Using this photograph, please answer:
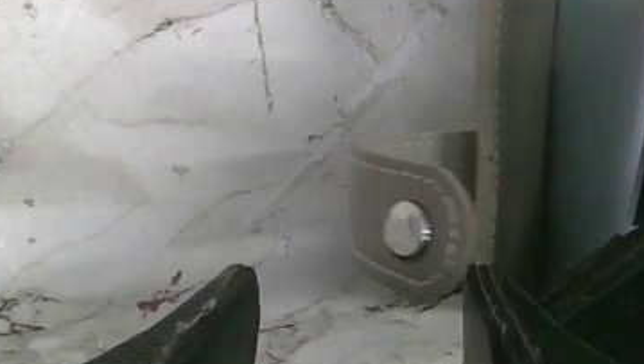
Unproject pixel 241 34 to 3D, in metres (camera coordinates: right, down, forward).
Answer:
(-0.020, -0.037, 0.198)

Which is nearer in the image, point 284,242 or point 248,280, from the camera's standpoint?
point 248,280

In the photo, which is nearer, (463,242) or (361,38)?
(463,242)

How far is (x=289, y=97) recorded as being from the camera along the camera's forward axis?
0.203 meters

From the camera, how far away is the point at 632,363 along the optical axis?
0.449ft

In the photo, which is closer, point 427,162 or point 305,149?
point 427,162

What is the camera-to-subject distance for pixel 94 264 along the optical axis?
0.201 metres

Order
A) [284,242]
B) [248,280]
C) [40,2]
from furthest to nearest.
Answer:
[284,242] > [40,2] > [248,280]

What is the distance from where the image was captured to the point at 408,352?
22.1cm

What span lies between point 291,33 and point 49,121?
62mm

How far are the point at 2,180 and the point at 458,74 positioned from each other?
4.65 inches

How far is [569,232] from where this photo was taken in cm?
17.3

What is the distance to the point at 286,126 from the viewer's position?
20.4 cm

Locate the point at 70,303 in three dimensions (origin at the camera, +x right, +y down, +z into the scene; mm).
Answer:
(-62, 31, 201)

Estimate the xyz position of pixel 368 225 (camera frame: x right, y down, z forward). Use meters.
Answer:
(0.010, 0.009, 0.162)

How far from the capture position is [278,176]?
0.206 meters

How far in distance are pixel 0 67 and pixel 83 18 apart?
2.2cm

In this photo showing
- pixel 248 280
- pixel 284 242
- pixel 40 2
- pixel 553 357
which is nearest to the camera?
pixel 553 357

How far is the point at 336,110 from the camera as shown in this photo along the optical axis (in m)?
0.206

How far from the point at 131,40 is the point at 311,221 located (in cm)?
6.4

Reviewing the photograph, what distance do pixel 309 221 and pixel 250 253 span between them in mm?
18

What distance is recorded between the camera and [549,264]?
6.92 inches
